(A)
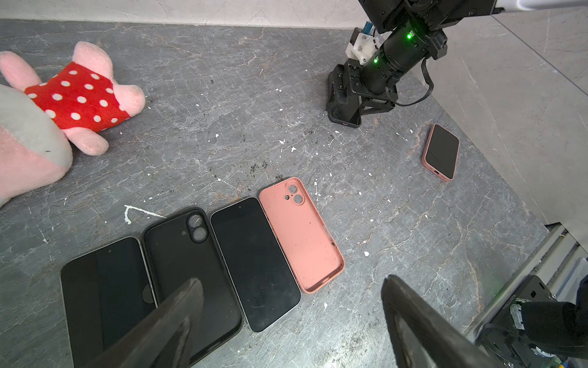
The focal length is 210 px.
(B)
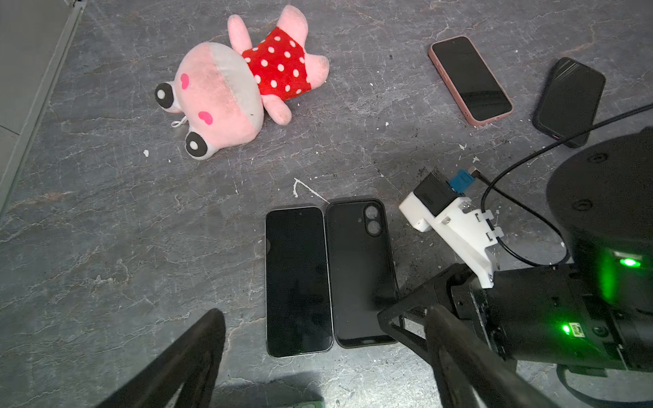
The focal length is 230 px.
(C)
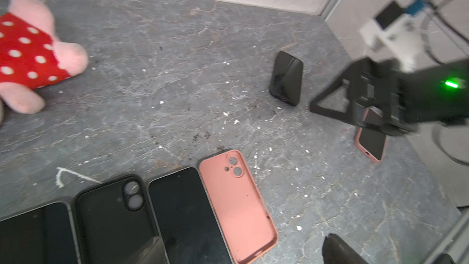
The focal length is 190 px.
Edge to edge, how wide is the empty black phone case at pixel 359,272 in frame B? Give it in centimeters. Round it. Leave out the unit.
8
